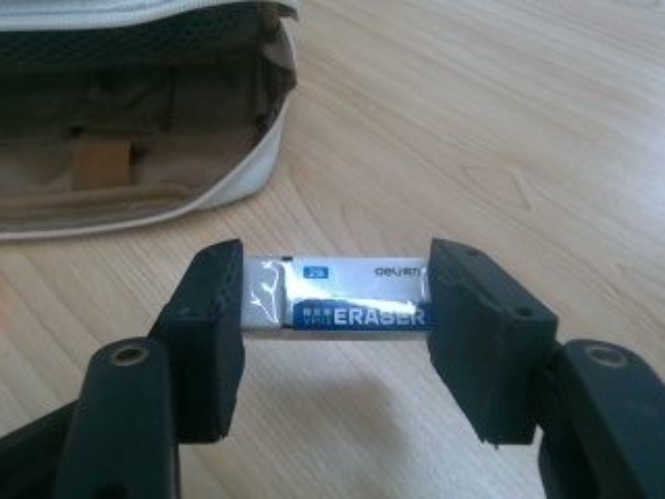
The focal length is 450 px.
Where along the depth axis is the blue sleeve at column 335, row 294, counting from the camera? 8.7 cm
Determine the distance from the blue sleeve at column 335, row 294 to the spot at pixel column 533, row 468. 9.2 cm
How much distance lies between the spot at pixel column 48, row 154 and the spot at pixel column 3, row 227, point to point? 3.9 cm
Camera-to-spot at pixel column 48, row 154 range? 18.6 cm
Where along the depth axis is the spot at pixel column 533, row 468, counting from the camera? 13.5 cm
